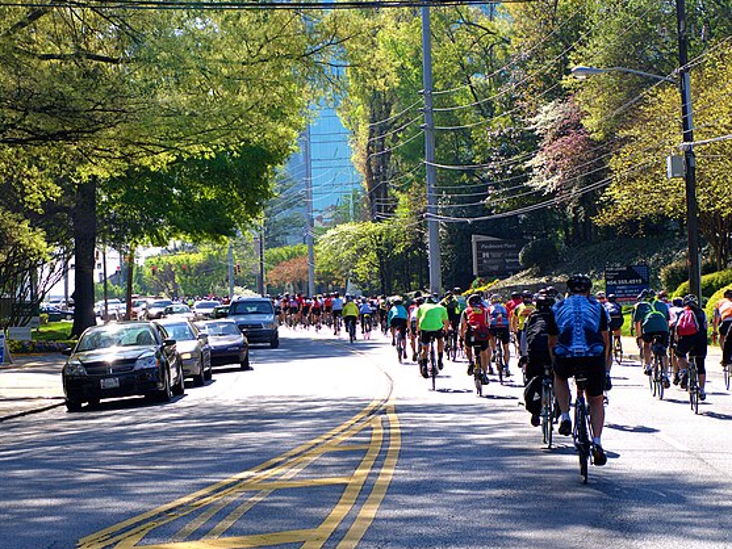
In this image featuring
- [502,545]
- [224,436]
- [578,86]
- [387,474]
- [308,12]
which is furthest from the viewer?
[578,86]

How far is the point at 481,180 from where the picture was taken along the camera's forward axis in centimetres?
7740

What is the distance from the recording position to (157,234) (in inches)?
2001

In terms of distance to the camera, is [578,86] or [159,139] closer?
[159,139]

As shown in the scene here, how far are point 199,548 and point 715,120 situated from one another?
1432 inches

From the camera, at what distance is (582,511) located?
1003cm

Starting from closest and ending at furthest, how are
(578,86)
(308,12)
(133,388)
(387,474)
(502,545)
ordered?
(502,545) < (387,474) < (133,388) < (308,12) < (578,86)

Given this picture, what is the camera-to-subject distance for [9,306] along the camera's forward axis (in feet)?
210

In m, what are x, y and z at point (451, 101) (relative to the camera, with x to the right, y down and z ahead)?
(5.28, -10.69, 79.38)

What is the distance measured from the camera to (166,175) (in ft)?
158

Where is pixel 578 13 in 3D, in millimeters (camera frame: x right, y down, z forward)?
(11075, -13570, 66729)

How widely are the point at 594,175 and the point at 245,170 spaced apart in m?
20.5

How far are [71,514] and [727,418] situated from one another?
10.4m

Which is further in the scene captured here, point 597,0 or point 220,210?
point 597,0

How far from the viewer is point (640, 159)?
1898 inches

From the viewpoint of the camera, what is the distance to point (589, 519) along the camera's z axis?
965cm

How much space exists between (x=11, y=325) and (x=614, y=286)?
1005 inches

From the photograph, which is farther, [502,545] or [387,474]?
[387,474]

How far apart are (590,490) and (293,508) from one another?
2.66m

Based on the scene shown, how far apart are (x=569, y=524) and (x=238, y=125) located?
634 inches

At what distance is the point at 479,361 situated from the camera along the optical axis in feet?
76.2

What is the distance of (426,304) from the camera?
2737 cm

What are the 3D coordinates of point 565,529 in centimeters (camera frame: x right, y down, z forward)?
(143, 183, 921)
